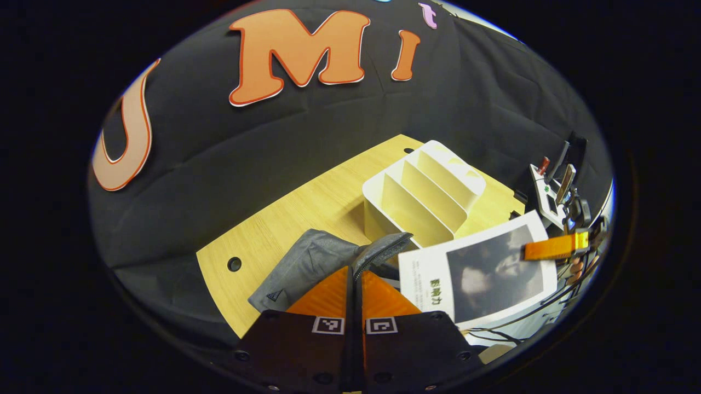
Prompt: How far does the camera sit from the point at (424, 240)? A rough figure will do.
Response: 436 mm

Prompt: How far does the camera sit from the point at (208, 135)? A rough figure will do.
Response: 264 mm

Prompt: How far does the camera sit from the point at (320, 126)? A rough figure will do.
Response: 487 mm

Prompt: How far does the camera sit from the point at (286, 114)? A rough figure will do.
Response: 372 mm

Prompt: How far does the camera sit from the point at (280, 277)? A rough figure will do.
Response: 388 mm

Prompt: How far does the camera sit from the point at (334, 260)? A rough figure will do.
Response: 424 mm

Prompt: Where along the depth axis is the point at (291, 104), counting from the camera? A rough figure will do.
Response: 359 mm

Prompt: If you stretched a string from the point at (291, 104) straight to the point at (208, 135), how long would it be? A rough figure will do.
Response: 218 mm

